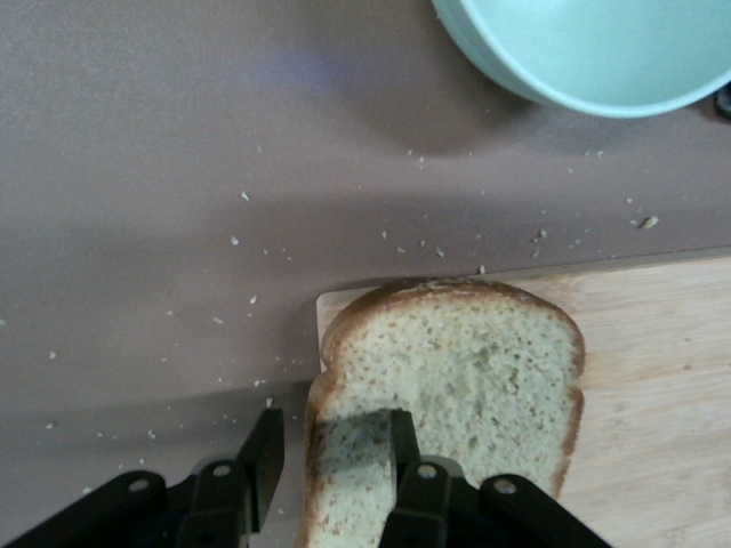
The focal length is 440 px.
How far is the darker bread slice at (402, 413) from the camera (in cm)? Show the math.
Actual span ≈ 10.7 cm
Edges: (307, 411), (578, 418)
Span in the image = √((578 − 307)² + (418 − 411)²) = 271 px
Distance = focal length × actual span ÷ span in the image = 440 × 10.7 ÷ 271 = 17.4 cm
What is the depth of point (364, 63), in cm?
15.6
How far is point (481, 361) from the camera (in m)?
0.16
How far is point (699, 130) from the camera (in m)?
0.19
